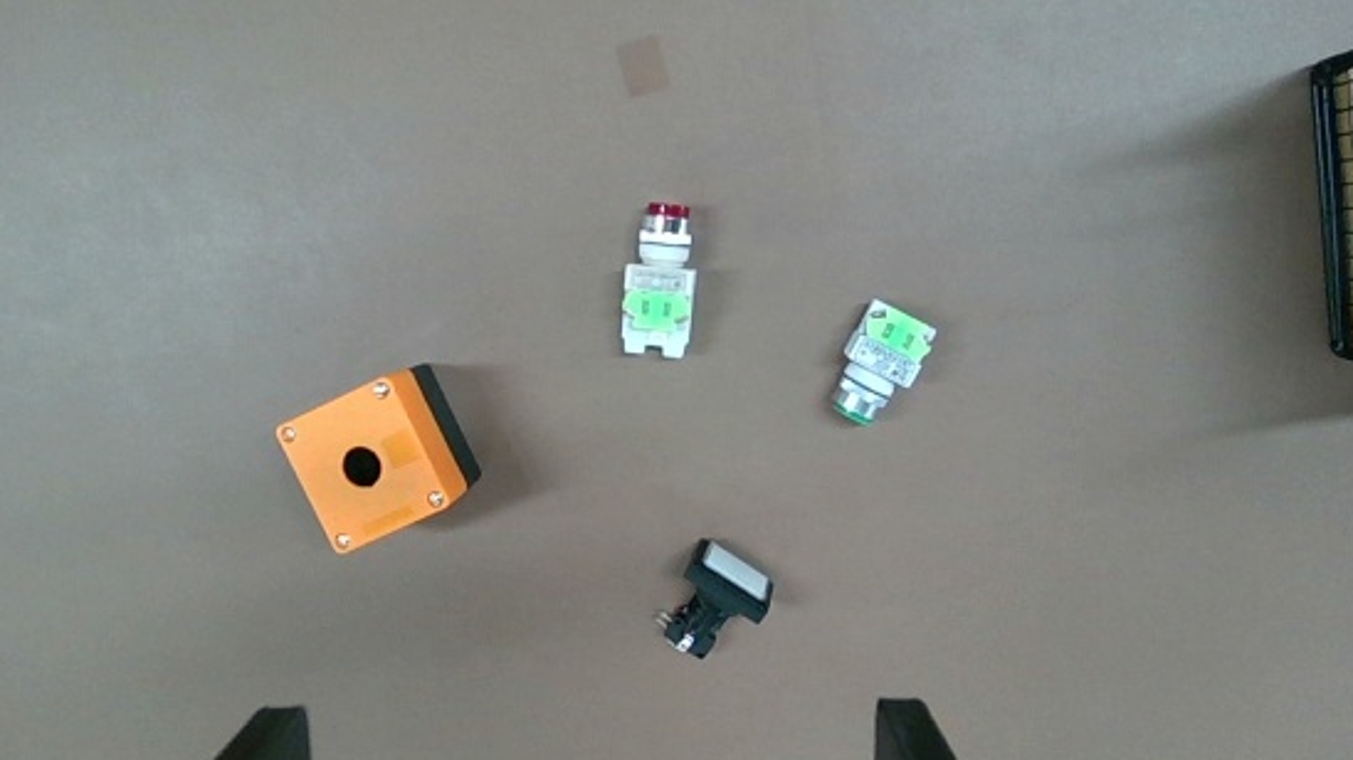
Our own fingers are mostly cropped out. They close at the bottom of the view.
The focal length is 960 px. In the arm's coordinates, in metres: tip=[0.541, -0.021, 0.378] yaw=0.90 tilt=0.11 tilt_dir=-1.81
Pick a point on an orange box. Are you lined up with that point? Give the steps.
Orange box: at (381, 457)
Going straight down, the gripper lands at: (711, 380)
Offset right in the image ≈ -0.172 m
Offset up in the image ≈ -0.031 m
Image right, in the arm's axes = (cos(yaw), sin(yaw)) = (cos(0.90), sin(0.90)) = (0.622, 0.783)
Image up, in the arm's axes = (-sin(yaw), cos(yaw)) = (-0.783, 0.622)
Move = offset right × image right + offset up × image up = -0.172 × (0.622, 0.783) + (-0.031) × (-0.783, 0.622) = (-0.083, -0.154) m
Target = tip + move = (0.541, -0.021) + (-0.083, -0.154) = (0.458, -0.175) m
Length of the move = √((-0.083)² + (-0.154)²) = 0.175 m
Lined up (within 0.02 m)? 0.175 ≥ 0.02, so no
